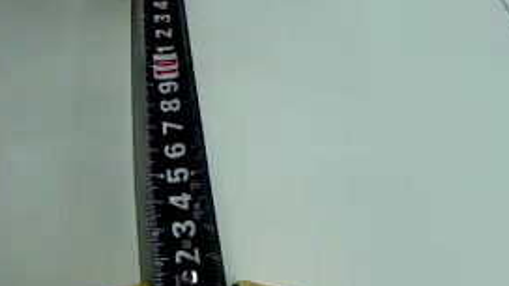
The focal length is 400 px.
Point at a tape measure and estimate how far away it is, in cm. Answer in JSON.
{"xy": [188, 281], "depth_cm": 11.1}
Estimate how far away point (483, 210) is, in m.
0.157
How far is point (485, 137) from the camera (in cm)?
18.2
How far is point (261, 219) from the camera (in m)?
0.148
